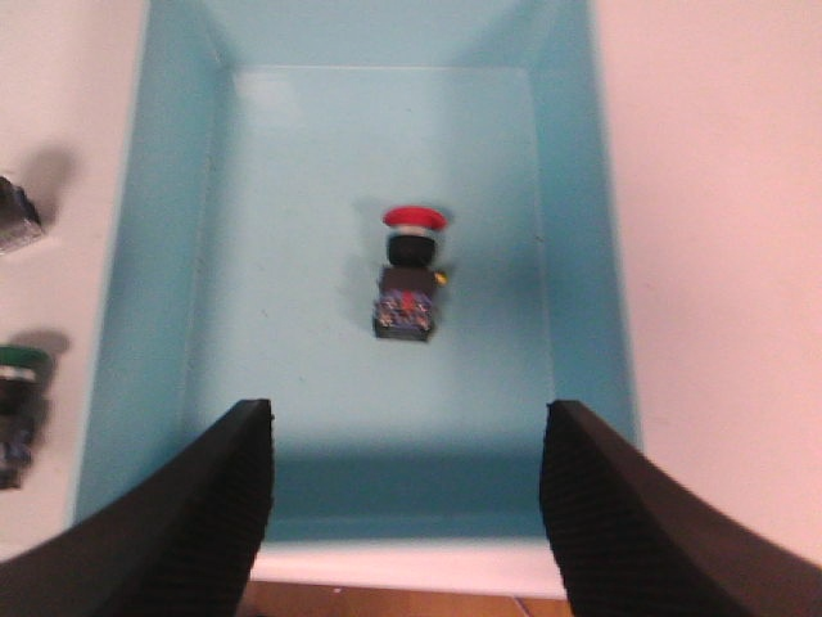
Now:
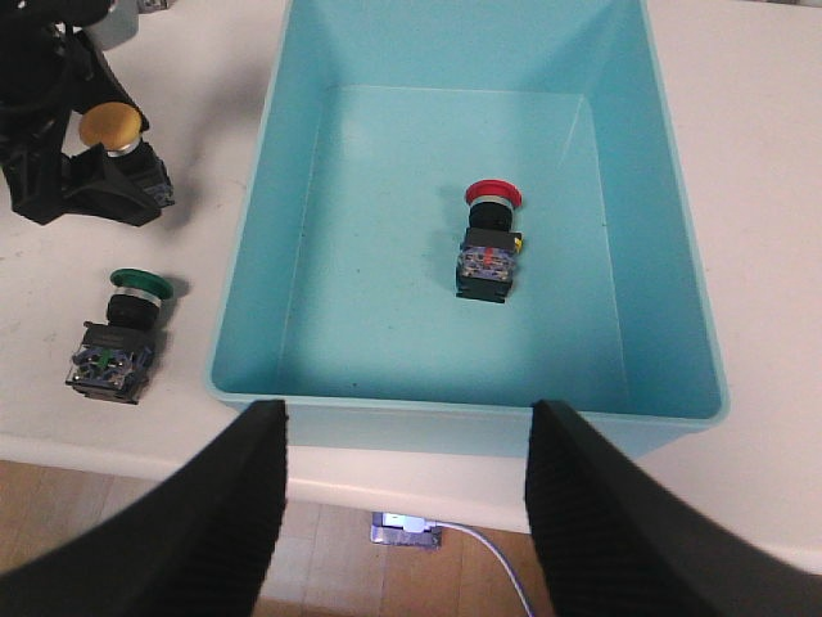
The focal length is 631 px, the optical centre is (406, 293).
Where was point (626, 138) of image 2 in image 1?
[562, 149]
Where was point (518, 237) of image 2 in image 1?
[440, 273]
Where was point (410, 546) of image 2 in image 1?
hidden
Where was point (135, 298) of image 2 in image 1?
[0, 378]
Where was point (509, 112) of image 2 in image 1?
[435, 96]
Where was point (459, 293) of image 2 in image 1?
[377, 335]
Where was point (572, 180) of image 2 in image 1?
[505, 184]
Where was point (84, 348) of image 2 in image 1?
out of view
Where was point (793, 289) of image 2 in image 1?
[739, 308]
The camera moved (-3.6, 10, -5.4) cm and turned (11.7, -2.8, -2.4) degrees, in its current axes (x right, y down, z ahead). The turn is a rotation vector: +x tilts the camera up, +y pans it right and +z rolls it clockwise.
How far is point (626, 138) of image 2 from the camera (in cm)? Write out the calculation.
Match in image 1: (562, 149)
Lens distortion: small
With the camera's turn undone = (562, 149) rotated by (-11.7, 2.8, 2.4) degrees = (594, 286)
Shift in y = 286 - 138 = 148 px
Pixels from centre = 286 - 293 = -7 px
Depth = (focal length · move down - pixels from centre · move ahead) / shift = (631 · 10 - (-7) · (-5.4)) / 148 = (6310 - 37.8) / 148 = 6272.2 / 148 = 42.4 cm
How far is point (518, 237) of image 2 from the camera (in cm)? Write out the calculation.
Match in image 1: (440, 273)
Lens distortion: small
With the camera's turn undone = (440, 273) rotated by (-11.7, 2.8, 2.4) degrees = (470, 405)
Shift in y = 405 - 237 = 168 px
Pixels from centre = 405 - 293 = 112 px
Depth = (focal length · move down - pixels from centre · move ahead) / shift = (631 · 10 - 112 · (-5.4)) / 168 = (6310 - (-604.8)) / 168 = 6914.8 / 168 = 41.2 cm
